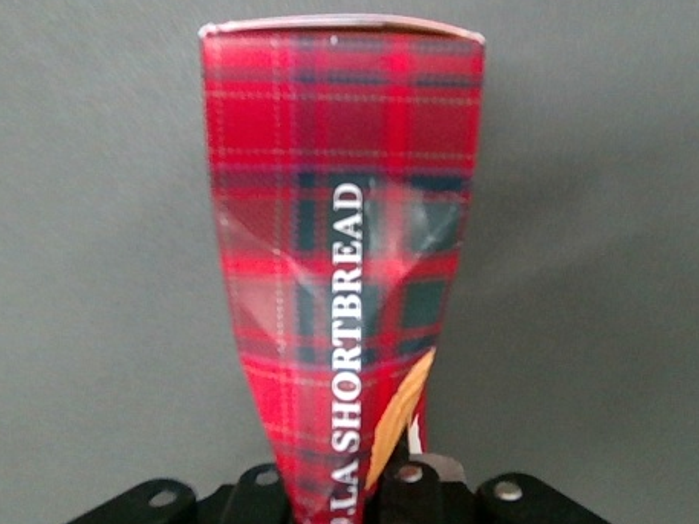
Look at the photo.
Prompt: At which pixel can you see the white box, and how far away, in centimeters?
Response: I can't see the white box here.

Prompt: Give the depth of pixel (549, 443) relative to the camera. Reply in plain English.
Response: Depth: 22.0 cm.

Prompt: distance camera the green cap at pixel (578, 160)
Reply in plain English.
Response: I'd need a view that shows the green cap, and this one doesn't.

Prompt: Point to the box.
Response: (343, 287)

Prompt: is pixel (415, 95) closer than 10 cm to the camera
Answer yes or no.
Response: yes

